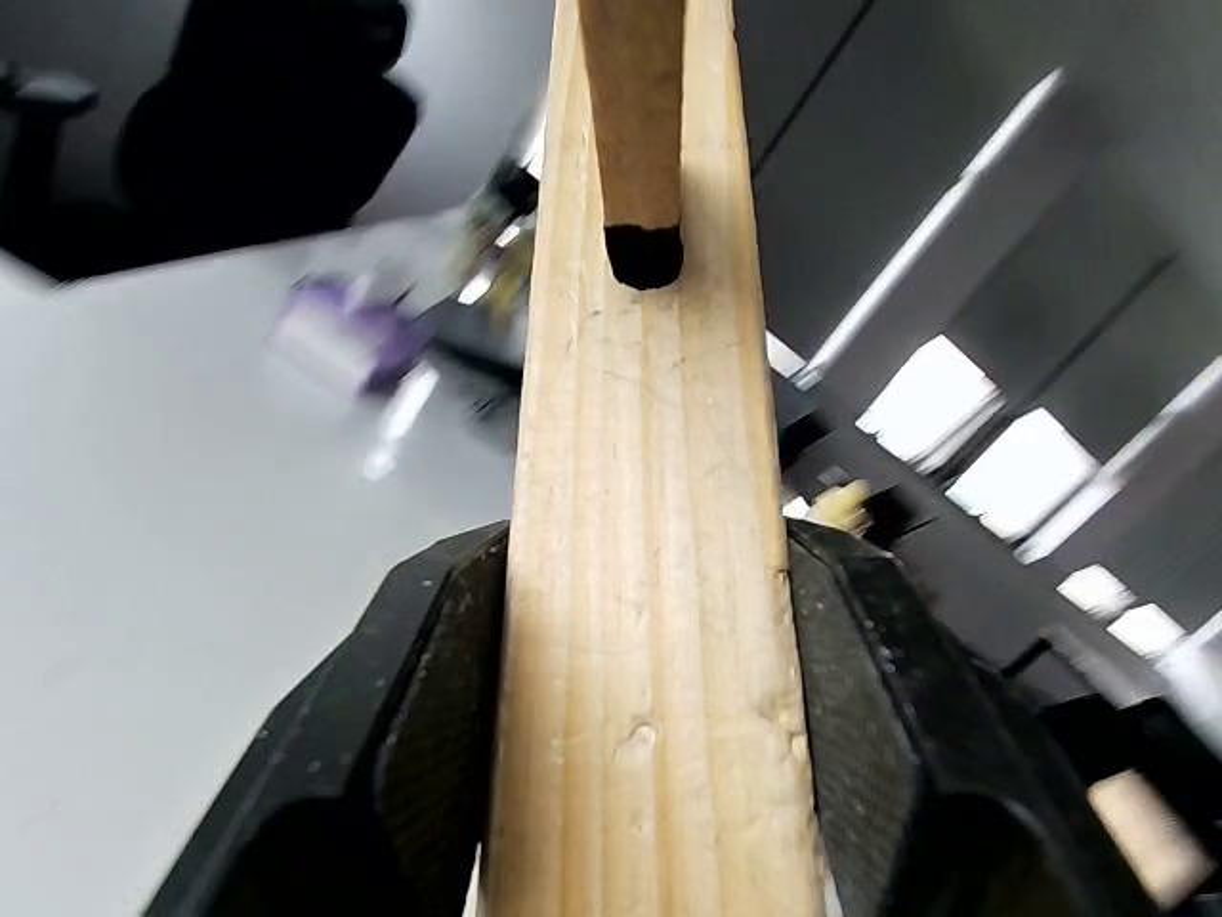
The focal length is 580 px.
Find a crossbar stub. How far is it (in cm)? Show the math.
Position in the image: (634, 113)
Endpoints: (596, 145), (680, 145)
Apparent size = 680 - 596 = 84 px
Actual size: about 1.1 cm
Distance from the camera = focal length * actual size / apparent size = 580 * 1.1 / 84 = 7.6 cm
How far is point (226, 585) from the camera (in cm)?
31.9
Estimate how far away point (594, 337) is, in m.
0.098
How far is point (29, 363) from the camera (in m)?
0.354
